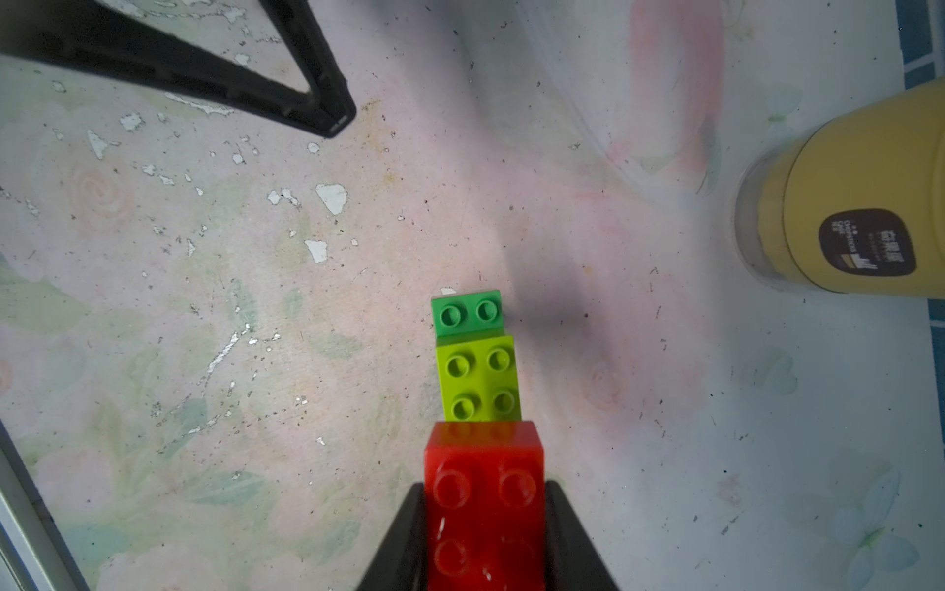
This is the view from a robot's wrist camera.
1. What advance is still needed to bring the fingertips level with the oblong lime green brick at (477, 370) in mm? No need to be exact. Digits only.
27
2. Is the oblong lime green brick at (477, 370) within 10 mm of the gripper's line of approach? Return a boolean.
False
